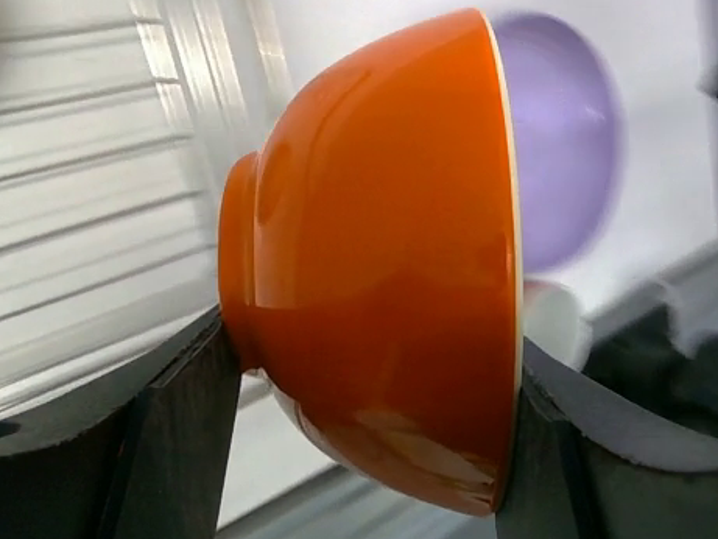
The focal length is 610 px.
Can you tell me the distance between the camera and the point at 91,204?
0.326m

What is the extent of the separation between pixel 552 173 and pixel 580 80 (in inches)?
3.25

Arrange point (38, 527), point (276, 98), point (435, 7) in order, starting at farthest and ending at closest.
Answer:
1. point (435, 7)
2. point (276, 98)
3. point (38, 527)

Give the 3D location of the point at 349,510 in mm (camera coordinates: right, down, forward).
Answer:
(-6, 168, 431)

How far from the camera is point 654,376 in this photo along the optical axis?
1.653ft

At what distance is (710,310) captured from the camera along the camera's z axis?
0.663m

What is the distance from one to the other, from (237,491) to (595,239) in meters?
0.369

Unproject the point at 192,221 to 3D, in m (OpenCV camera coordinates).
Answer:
(-0.096, -0.028, 0.355)

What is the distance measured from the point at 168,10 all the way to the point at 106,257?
0.140 m

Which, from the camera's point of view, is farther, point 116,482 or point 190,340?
point 190,340

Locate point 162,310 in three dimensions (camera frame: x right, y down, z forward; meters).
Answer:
(-0.111, 0.023, 0.352)

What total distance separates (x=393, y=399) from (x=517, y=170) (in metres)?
0.411

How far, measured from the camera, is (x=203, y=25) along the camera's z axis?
1.133 feet

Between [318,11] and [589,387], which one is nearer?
[589,387]

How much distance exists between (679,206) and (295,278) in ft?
2.022

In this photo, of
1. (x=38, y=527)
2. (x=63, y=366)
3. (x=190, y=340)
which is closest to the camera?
(x=38, y=527)

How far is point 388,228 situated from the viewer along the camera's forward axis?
0.100 meters

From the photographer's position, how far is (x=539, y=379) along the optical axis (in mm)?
97

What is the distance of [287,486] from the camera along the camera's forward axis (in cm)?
40.6

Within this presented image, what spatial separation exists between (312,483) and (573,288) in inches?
11.20

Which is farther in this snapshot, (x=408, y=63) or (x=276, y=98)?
(x=276, y=98)

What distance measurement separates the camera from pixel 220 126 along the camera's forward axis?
0.357m

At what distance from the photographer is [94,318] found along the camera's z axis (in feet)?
1.091
